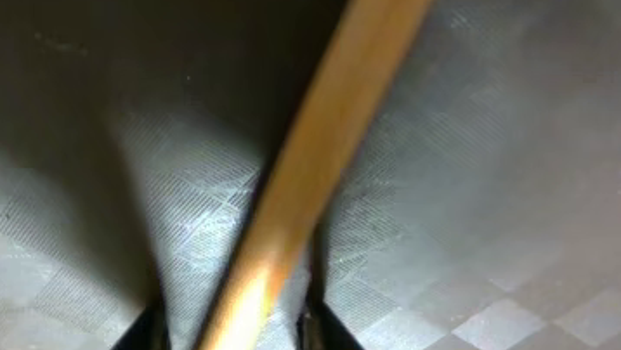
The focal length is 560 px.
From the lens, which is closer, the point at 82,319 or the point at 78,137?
the point at 78,137

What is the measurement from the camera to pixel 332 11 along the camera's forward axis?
6.4 centimetres

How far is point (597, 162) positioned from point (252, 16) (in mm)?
52

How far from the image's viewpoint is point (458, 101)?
2.89 inches

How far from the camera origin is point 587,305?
4.00 inches

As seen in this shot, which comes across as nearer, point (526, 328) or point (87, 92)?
point (87, 92)

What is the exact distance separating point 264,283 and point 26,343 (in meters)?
0.043

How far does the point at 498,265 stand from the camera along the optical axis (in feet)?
0.305

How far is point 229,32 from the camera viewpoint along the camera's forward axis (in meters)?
0.063

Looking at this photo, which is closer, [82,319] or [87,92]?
[87,92]

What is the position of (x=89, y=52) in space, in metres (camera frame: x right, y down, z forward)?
(-0.026, -0.014, 0.062)

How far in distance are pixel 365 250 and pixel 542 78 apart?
0.034 m

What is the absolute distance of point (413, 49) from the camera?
0.068 m

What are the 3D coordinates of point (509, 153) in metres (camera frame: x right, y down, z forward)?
(0.026, -0.003, 0.080)

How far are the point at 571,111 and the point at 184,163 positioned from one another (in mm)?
50

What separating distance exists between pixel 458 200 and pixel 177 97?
0.042 m

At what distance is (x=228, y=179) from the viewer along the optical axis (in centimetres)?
7.6

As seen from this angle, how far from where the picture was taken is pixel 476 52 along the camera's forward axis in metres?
0.070

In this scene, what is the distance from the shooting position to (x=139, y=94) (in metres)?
0.066

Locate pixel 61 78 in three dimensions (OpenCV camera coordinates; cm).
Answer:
(-3.0, -1.1, 6.3)
